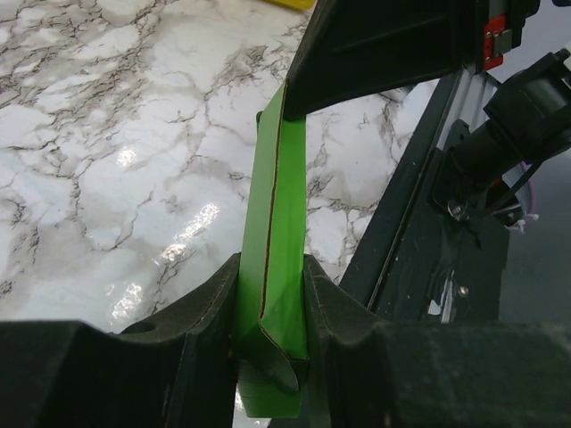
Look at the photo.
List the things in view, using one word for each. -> Gripper, box, surface, cable
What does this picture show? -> A dark gripper holds a narrow green box-like object over a white and grey marble-patterned surface, with another black robotic-looking part reaching in from the upper right.
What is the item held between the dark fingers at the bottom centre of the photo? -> A green box-like object
